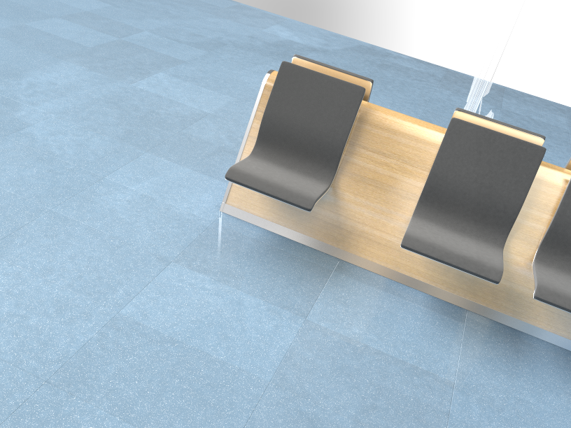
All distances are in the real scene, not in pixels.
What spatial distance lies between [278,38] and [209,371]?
5639 millimetres

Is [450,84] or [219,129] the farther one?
[450,84]

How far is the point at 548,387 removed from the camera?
2982 millimetres

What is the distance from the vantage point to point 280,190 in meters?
3.20

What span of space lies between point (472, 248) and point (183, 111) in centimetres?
262

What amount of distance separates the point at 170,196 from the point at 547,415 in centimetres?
229

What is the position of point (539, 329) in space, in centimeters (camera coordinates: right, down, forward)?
(134, 61, 331)

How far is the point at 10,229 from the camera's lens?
3.04 m

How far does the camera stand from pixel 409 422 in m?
2.57

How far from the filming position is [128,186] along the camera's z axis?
12.0 feet

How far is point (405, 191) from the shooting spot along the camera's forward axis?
135 inches

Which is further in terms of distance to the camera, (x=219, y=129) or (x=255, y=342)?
(x=219, y=129)

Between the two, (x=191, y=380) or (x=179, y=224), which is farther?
(x=179, y=224)

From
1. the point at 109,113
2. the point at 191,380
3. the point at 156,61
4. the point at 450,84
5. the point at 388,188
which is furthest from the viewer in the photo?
the point at 450,84

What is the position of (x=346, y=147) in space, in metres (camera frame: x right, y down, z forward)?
(0.33, -0.37, 3.47)

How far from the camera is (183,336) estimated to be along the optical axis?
2677 millimetres

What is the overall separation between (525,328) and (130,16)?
5380 millimetres

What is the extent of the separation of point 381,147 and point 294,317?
3.56 ft

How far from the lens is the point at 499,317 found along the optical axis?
3.35 m

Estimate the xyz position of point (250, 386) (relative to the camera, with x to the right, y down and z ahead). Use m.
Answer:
(-0.14, 0.71, 2.52)

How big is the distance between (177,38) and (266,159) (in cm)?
351

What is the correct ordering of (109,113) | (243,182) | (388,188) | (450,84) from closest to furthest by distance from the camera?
(243,182)
(388,188)
(109,113)
(450,84)

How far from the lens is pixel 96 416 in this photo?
2208 mm
